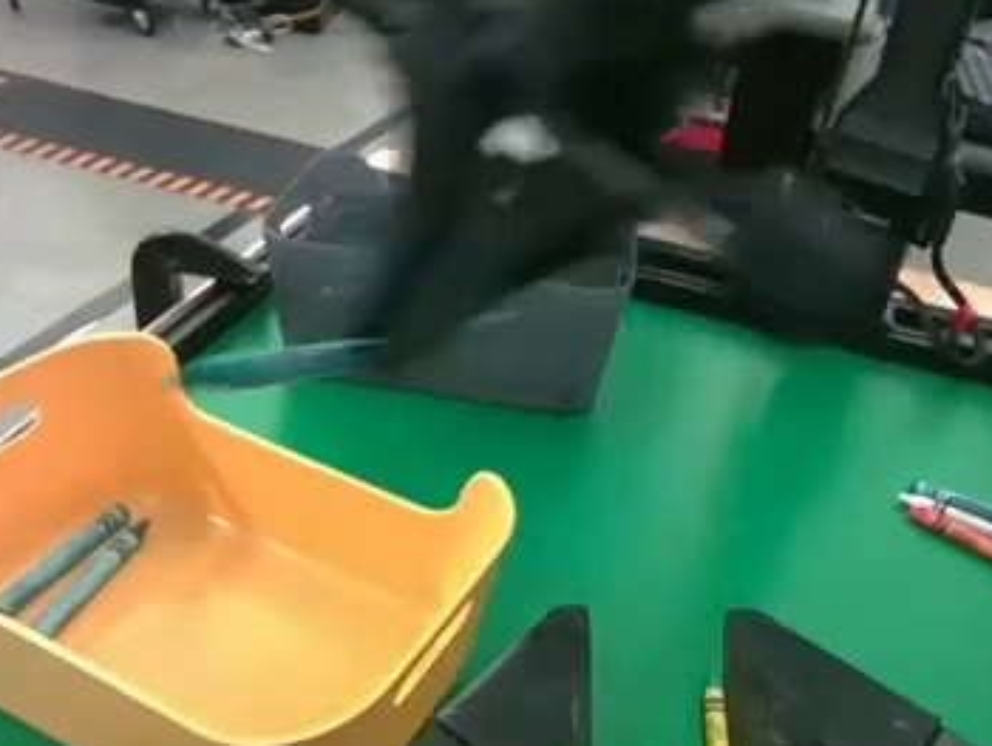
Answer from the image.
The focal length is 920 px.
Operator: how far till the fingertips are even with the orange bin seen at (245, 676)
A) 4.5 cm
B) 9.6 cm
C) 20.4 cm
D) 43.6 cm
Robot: C
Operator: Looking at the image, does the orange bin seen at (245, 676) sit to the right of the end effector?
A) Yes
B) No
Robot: B
